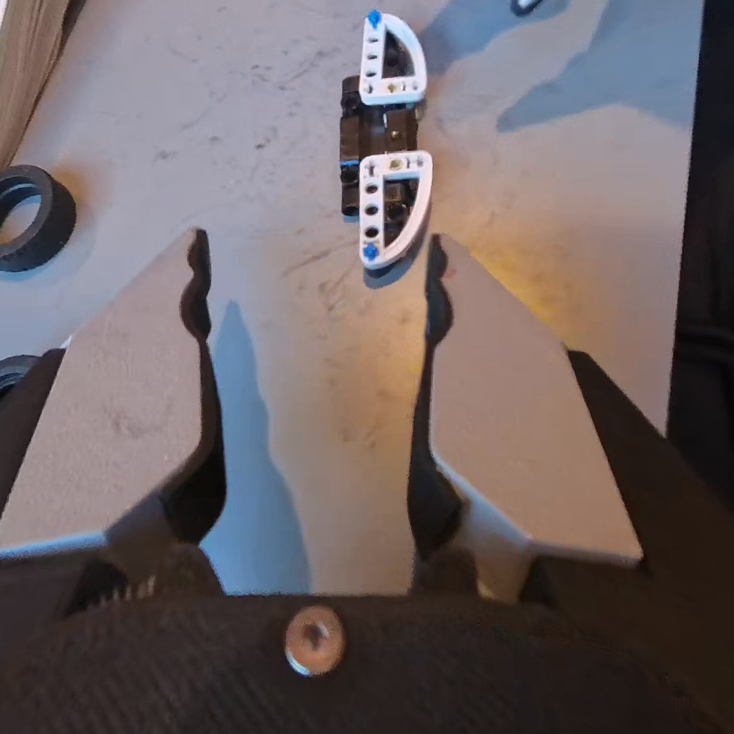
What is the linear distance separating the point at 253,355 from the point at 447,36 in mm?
144

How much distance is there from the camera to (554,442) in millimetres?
80

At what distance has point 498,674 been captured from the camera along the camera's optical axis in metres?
0.054

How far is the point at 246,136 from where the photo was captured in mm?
187

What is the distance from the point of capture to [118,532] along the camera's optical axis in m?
0.065

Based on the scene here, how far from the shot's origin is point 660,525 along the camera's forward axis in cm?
7.2

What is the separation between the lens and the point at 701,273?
253mm

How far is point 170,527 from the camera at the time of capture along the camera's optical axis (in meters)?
0.071

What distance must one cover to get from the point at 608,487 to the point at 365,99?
14.9 centimetres

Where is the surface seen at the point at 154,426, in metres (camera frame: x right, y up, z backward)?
(-0.032, -0.008, -0.076)

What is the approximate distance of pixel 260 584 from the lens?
6.06 inches

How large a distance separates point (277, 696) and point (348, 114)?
0.567ft

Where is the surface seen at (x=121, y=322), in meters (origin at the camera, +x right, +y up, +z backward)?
(-0.047, 0.009, -0.093)

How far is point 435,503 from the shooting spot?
78mm

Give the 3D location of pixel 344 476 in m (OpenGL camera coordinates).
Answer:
(-0.008, -0.030, -0.157)
